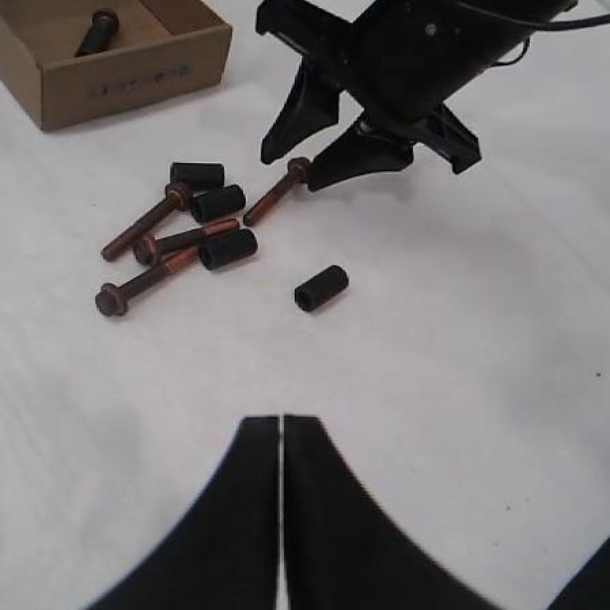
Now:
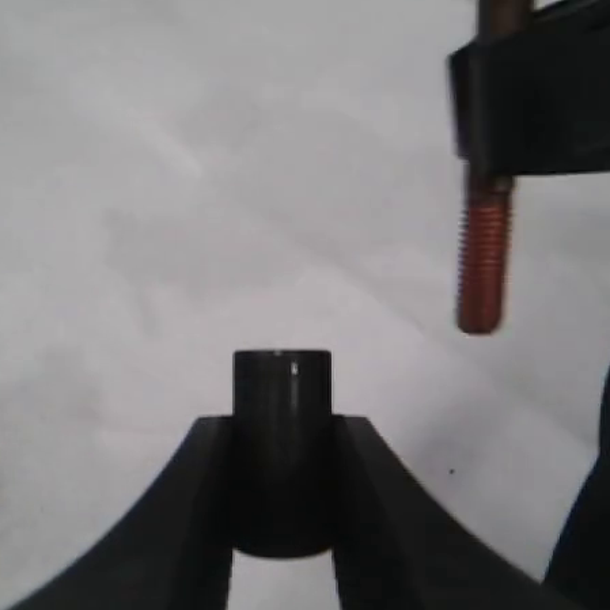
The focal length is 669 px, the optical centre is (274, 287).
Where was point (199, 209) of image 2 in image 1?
hidden
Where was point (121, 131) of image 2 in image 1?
hidden
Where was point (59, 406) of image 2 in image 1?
[310, 225]
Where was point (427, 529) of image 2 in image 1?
on the gripper
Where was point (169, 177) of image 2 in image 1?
hidden
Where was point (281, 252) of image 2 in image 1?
[489, 188]
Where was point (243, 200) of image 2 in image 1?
hidden
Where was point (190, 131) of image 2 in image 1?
hidden
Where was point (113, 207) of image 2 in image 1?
hidden
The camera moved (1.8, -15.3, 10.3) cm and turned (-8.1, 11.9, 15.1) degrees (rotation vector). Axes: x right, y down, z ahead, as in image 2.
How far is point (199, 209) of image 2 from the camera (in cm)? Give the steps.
Same point in image 1: hidden, so can't triangulate
Depth ≈ 41.2 cm
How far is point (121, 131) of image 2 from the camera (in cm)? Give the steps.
Same point in image 1: hidden, so can't triangulate
Depth ≈ 42.7 cm
